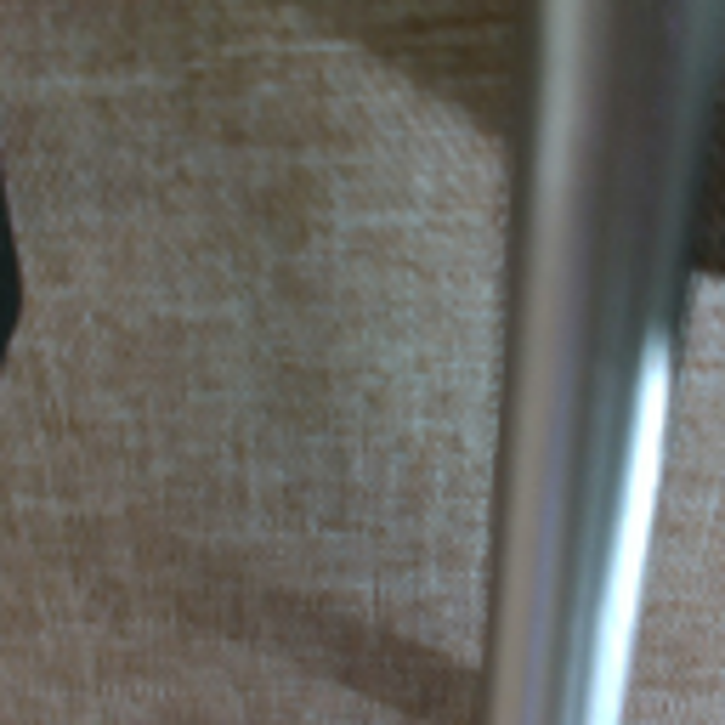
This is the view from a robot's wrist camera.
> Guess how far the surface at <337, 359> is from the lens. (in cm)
approximately 7.1 cm
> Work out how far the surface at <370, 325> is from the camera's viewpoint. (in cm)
approximately 7.0 cm
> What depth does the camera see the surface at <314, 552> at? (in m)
approximately 0.078 m
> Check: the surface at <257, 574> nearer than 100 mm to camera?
yes
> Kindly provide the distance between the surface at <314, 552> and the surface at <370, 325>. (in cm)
approximately 2.1 cm
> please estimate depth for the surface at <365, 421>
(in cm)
approximately 7.3 cm
